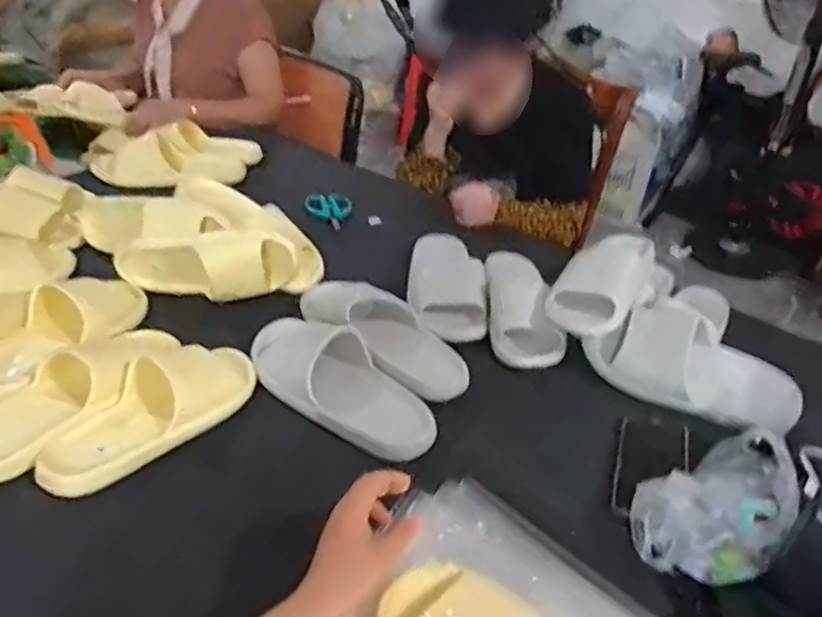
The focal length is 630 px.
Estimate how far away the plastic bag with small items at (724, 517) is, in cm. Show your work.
Edges: (629, 508), (799, 507)
Real span across the line of sight: about 16.9 cm
Span in the image = sqrt((799 - 629)^2 + (508 - 507)^2) = 170 px
Distance = focal length * real span / span in the image = 630 * 16.9 / 170 = 62.6 cm
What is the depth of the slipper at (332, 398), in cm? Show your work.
Edges: (261, 329), (434, 441)
Real span across the line of sight: about 24.2 cm
Span in the image = sqrt((434 - 261)^2 + (441 - 329)^2) = 206 px
Distance = focal length * real span / span in the image = 630 * 24.2 / 206 = 74.0 cm
